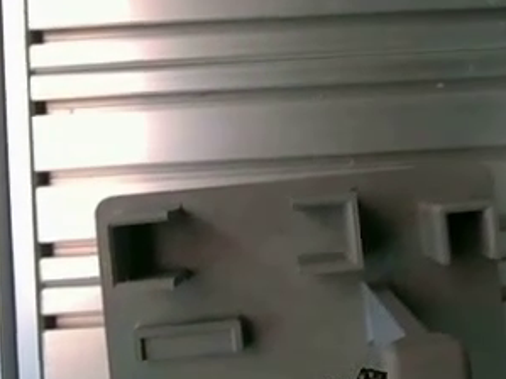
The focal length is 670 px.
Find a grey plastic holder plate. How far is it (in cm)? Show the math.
Pixel: (241, 288)
Endpoints: (109, 351), (501, 317)
Apparent size = √((501 − 109)² + (351 − 317)²) = 393 px
Physical size ≈ 21.5 cm
Depth = focal length × physical size ÷ apparent size = 670 × 21.5 ÷ 393 = 36.7 cm
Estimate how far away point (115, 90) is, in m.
0.375
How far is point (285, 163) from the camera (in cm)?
37.5
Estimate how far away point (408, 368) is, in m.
0.229
